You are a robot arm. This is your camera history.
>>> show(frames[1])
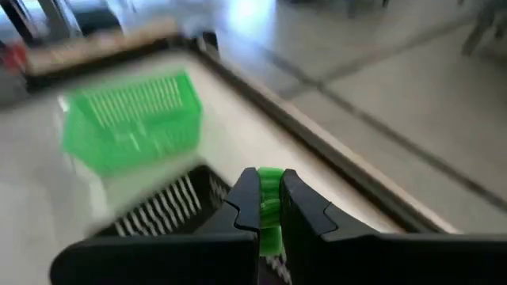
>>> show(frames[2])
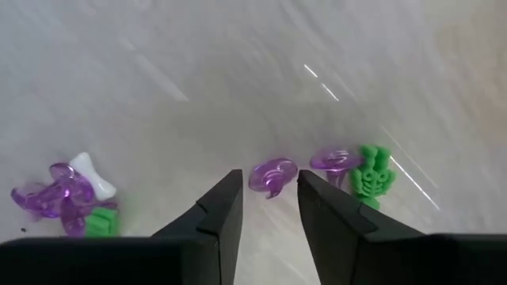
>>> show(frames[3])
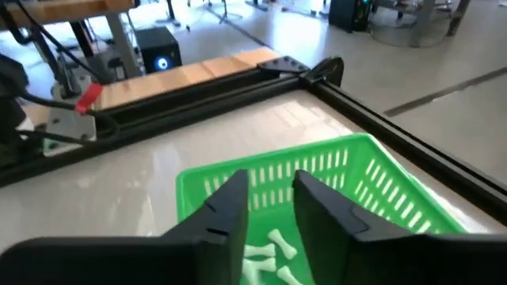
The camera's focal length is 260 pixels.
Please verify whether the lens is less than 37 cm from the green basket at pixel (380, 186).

Yes

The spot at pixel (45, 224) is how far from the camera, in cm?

22.0

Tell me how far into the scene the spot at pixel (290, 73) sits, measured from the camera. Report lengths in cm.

37.9

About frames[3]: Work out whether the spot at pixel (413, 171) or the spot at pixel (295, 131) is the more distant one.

spot at pixel (295, 131)

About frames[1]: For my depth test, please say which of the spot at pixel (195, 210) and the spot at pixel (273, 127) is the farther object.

spot at pixel (273, 127)

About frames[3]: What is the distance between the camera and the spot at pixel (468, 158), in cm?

141.3

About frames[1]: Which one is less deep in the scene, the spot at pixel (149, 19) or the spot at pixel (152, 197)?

spot at pixel (152, 197)

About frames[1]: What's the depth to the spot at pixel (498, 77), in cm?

195.6

